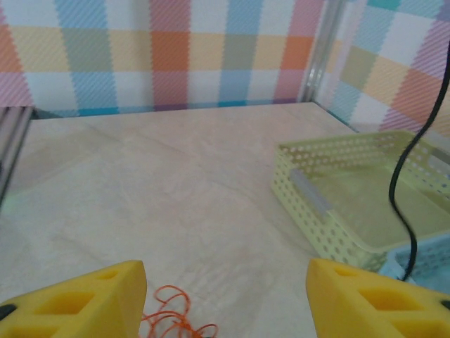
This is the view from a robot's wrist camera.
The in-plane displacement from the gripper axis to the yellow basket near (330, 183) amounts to 7.4 inches to the right and 6.4 inches down.
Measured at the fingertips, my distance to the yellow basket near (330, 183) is 17.1 inches.
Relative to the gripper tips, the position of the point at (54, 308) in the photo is lower.
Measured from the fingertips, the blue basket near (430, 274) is 14.6 inches away.
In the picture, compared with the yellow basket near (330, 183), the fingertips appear lower.
